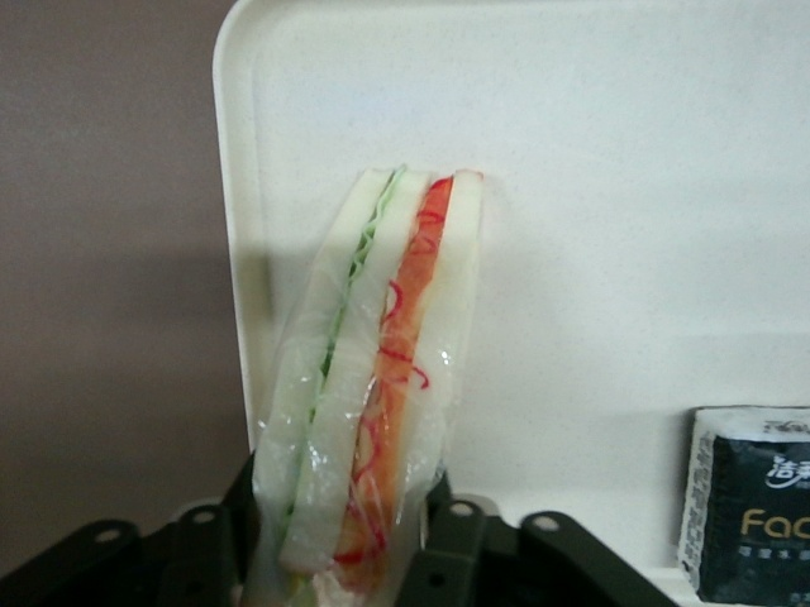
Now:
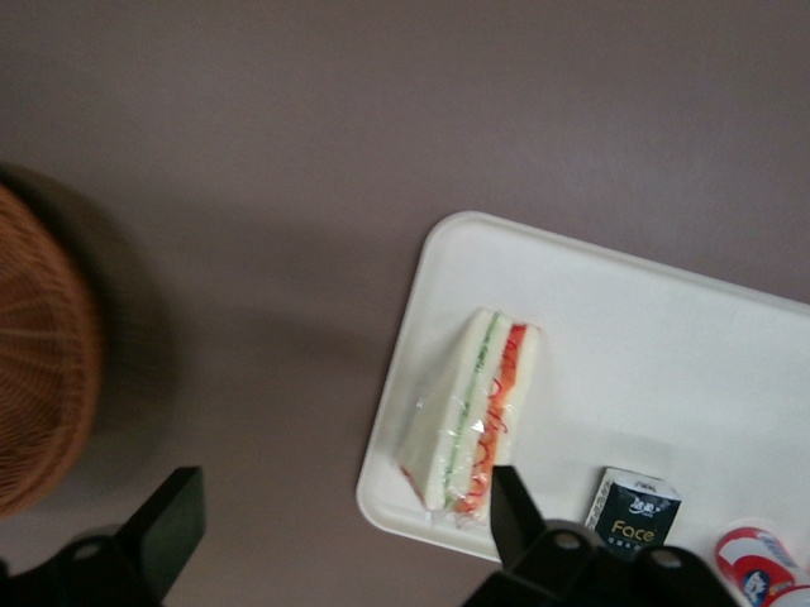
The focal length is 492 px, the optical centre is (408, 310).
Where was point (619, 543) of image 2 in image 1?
[764, 553]
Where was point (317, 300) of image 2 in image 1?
[91, 247]
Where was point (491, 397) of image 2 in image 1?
[386, 319]
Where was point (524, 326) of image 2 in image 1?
[450, 179]
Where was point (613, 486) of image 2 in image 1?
[718, 442]
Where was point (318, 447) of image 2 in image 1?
[185, 494]
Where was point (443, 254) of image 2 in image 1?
[263, 90]
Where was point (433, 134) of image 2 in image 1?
out of view
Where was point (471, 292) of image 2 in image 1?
[336, 147]
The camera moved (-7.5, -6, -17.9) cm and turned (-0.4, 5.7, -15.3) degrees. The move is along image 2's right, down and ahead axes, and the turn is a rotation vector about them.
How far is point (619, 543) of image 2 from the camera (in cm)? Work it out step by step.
Match in image 1: (764, 553)
Lens distortion: small
With the camera's turn undone = (764, 553) rotated by (0.4, -5.7, 15.3) degrees = (624, 609)
Disparity in y = 609 - 543 = 66 px
Pixels from centre = 609 - 310 = 299 px
Depth = (focal length * move down - pixels from centre * move ahead) / disparity = (492 * (-6) - 299 * (-17.9)) / 66 = (-2952 - (-5352.1)) / 66 = 2400.1 / 66 = 36.4 cm
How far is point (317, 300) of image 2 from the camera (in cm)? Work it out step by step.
Match in image 1: (91, 247)
Lens distortion: small
With the camera's turn undone = (91, 247) rotated by (0.4, -5.7, 15.3) degrees = (48, 145)
Disparity in x = 48 - 317 = -269 px
Pixels from centre = 48 - 408 = -360 px
Depth = (focal length * move right - pixels from centre * move ahead) / disparity = (492 * (-7.5) - (-360) * (-17.9)) / (-269) = (-3690 - 6444) / (-269) = -10134 / (-269) = 37.7 cm
